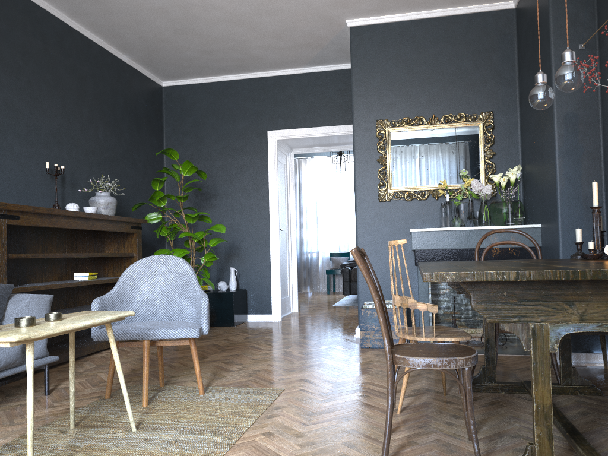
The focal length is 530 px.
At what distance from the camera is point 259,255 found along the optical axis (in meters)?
6.33

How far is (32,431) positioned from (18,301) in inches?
56.0

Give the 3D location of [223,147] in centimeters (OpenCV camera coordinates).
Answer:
(-99, -109, 646)

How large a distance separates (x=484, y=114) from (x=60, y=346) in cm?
414

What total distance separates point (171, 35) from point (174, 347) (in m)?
3.04

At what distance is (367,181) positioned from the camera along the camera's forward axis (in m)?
4.96

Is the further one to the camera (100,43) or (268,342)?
(100,43)

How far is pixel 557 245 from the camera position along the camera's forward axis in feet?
11.9

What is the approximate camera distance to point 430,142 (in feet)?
15.9

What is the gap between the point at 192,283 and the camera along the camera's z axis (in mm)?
3137

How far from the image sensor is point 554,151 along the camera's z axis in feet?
11.9

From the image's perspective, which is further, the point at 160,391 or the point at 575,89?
the point at 160,391

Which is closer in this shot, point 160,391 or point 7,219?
point 160,391

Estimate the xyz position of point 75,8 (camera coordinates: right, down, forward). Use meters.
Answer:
(-2.01, -2.00, 4.62)

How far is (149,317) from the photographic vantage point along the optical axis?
10.5 feet

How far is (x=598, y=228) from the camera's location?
9.05ft

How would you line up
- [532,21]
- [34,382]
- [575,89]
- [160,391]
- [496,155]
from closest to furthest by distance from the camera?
[575,89]
[160,391]
[34,382]
[532,21]
[496,155]

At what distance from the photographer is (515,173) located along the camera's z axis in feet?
14.6

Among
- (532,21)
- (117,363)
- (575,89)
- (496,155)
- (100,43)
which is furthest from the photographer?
(100,43)

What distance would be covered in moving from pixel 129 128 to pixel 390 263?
414 cm

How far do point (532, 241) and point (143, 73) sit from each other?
4.79m

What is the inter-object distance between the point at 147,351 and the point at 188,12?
3275 mm

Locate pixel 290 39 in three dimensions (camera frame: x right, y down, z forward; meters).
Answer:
(-0.14, -2.03, 5.42)
